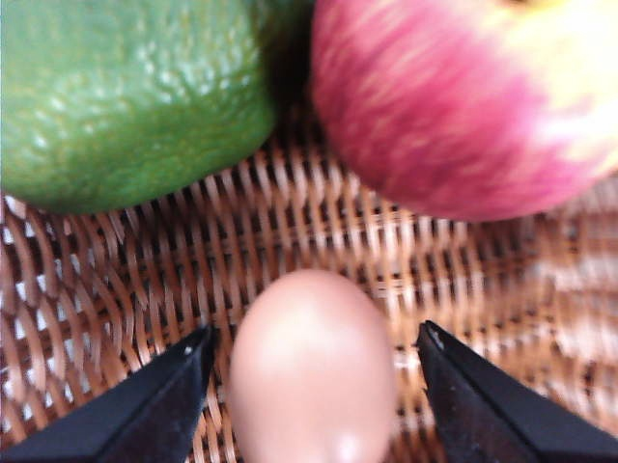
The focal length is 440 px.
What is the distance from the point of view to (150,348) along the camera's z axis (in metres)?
0.139

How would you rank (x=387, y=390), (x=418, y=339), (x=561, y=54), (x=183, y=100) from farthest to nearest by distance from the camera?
(x=418, y=339), (x=387, y=390), (x=183, y=100), (x=561, y=54)

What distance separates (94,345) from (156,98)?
7.9 centimetres

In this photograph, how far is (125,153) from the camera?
3.49 inches

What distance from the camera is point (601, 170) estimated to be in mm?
71

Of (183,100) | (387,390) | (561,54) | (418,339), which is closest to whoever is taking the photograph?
(561,54)

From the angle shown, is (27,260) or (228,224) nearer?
(27,260)

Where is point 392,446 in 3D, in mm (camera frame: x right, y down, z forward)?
(23, 70, 143)

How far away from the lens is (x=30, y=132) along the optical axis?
0.081m

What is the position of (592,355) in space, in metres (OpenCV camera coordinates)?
(0.078, 0.036, 0.127)

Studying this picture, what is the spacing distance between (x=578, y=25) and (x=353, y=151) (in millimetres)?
40

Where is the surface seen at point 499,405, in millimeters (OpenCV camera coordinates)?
(33, 33, 82)

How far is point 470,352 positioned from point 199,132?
80 millimetres

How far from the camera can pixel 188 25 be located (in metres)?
0.080

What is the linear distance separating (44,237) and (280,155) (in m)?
0.067

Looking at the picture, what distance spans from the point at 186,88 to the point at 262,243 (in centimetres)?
6.1

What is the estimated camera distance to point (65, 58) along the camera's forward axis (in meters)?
0.077

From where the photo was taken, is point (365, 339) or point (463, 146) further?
point (365, 339)

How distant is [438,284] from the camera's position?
136 millimetres

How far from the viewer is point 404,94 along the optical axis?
2.58 inches

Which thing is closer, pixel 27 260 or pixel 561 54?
pixel 561 54

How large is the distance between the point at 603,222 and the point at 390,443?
92mm

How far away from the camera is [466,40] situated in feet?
0.199
